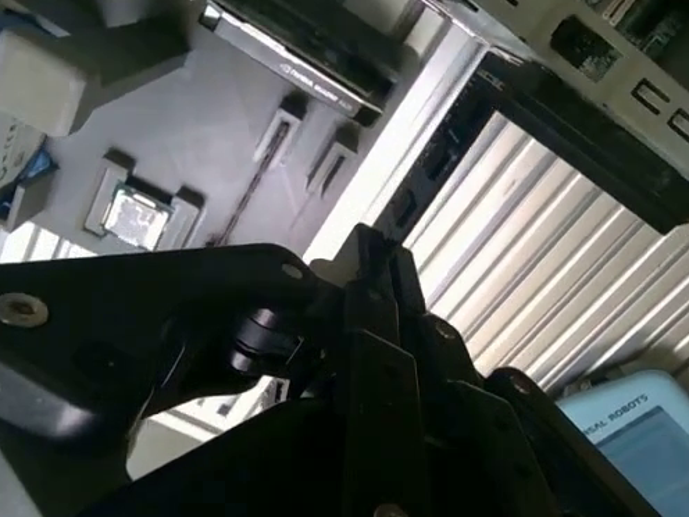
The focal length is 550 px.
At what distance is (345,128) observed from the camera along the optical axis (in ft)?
1.077

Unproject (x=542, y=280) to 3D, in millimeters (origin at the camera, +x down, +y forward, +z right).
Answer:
(15, 377, 137)

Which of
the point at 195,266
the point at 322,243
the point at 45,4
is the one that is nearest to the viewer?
the point at 195,266

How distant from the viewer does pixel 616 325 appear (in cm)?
39.1

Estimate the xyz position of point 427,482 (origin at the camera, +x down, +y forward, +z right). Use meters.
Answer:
(0.030, 0.071, 0.011)

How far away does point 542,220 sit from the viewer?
1.168 ft

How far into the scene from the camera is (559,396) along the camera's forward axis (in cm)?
42.1

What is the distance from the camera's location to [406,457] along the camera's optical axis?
7.4 cm

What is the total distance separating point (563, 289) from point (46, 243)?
358mm

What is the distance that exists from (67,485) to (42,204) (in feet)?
1.093

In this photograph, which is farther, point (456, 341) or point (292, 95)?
point (292, 95)

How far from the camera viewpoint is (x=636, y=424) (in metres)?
0.391

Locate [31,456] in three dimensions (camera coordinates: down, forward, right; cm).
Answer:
(2.4, 6.5, -3.7)

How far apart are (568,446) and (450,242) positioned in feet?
0.890

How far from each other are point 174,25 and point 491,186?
0.681 feet

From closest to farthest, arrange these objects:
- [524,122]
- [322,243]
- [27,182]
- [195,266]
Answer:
[195,266]
[524,122]
[27,182]
[322,243]

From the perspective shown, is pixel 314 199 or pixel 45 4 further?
pixel 314 199

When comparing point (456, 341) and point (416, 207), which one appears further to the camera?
point (416, 207)

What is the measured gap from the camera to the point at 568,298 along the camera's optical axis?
0.383 meters

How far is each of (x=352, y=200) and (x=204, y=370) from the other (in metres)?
0.263

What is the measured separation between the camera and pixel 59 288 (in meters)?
0.080

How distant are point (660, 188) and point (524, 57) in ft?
0.217

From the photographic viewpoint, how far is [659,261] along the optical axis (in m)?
0.366
